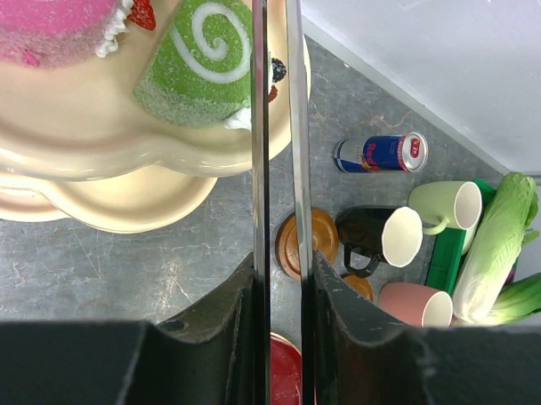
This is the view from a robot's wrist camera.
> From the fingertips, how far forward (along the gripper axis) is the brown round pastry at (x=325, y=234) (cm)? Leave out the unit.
24.0
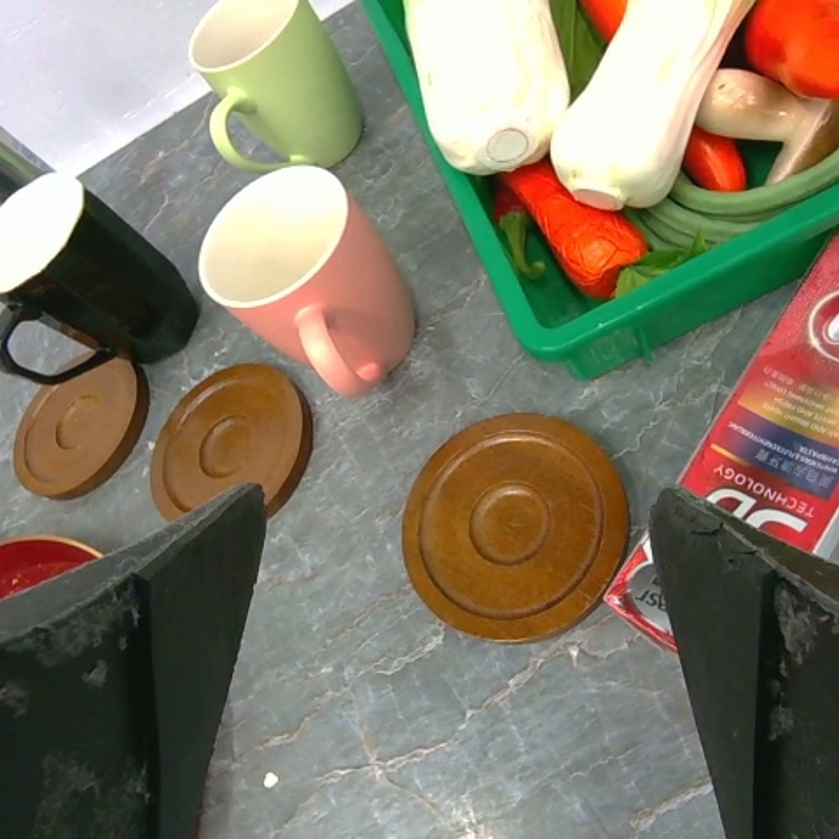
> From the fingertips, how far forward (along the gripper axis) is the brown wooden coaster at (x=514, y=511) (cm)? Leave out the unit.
9.2
